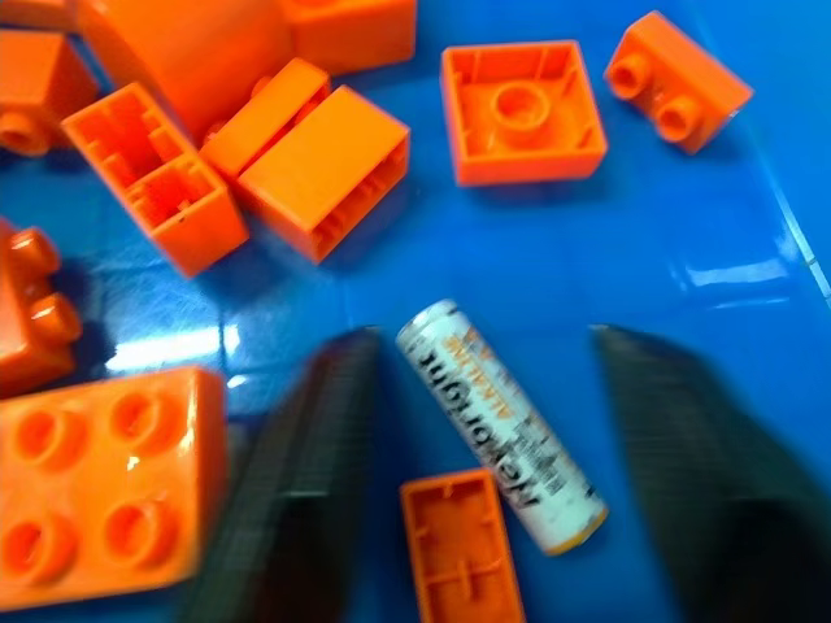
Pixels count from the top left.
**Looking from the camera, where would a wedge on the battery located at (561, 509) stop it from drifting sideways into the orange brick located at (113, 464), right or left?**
left

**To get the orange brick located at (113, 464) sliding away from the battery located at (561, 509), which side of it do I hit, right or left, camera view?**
right

